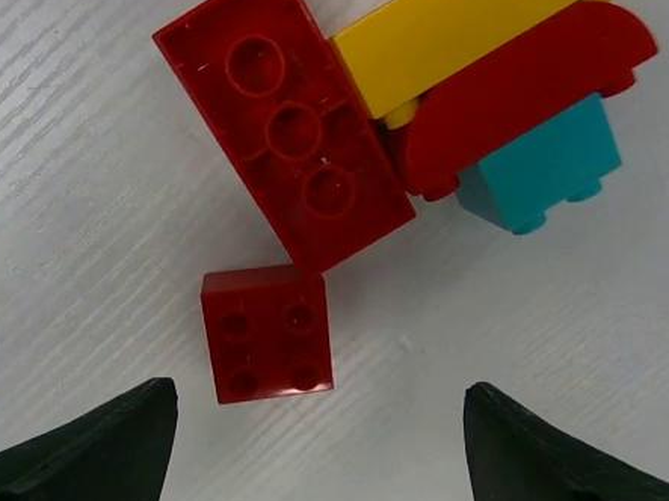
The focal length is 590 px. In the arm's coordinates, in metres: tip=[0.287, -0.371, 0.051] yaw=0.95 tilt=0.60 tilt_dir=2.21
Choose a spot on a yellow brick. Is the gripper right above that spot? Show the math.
Yellow brick: at (482, 0)
Where the gripper would land: (310, 382)
Error right in the picture ≈ 0.035 m
Error up in the picture ≈ 0.089 m
Picture right, in the arm's axes = (cos(yaw), sin(yaw)) = (cos(0.95), sin(0.95)) = (0.582, 0.813)
Picture up, in the arm's axes = (-sin(yaw), cos(yaw)) = (-0.813, 0.582)
Move = error right × picture right + error up × picture up = 0.035 × (0.582, 0.813) + 0.089 × (-0.813, 0.582) = (-0.052, 0.080) m
Target = tip + move = (0.287, -0.371) + (-0.052, 0.080) = (0.235, -0.291) m
Length of the move = √((-0.052)² + 0.080²) = 0.095 m
Lined up (within 0.02 m)? 0.095 ≥ 0.02, so no
